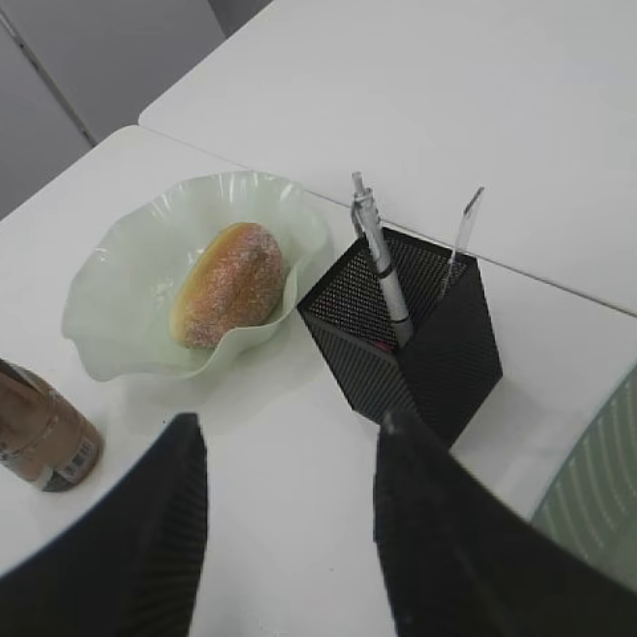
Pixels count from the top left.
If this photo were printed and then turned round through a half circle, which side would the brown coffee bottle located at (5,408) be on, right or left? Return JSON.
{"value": "right"}
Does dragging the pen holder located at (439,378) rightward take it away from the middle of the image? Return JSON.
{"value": "yes"}
